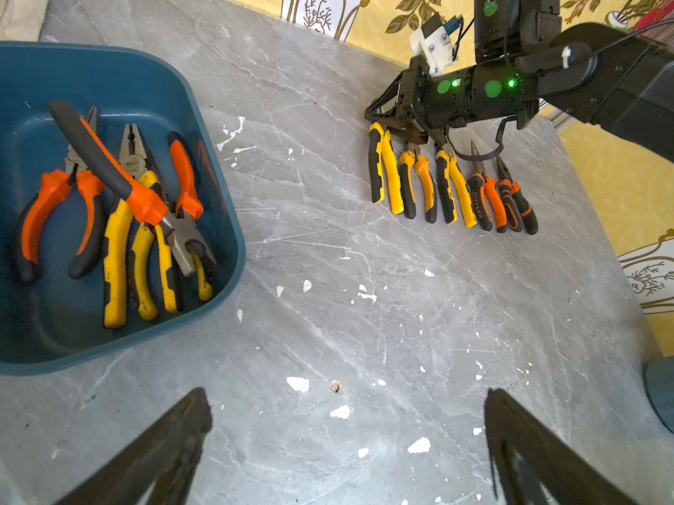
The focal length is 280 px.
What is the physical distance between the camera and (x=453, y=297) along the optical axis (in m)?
0.368

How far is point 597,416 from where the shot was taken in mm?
382

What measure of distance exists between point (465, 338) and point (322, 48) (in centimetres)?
47.6

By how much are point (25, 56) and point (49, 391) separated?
24.6cm

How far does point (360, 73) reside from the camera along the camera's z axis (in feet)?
1.574

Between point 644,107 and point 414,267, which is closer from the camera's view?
point 644,107

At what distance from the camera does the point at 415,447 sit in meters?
0.283

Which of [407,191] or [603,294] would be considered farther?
[603,294]

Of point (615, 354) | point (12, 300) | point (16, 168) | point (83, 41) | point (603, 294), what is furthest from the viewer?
point (603, 294)

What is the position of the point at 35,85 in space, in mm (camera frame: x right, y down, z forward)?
(-260, -135, 246)

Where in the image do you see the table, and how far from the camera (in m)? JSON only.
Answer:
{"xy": [330, 270], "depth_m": 0.321}

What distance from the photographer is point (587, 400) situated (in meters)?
0.386

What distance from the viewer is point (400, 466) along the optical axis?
272 millimetres

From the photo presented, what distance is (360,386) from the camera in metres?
0.286

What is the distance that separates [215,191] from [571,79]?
0.297 metres

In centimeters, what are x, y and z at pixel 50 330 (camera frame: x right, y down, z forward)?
(-21.1, 5.4, 21.5)

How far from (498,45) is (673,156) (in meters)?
0.157

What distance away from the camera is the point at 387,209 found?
15.14 inches
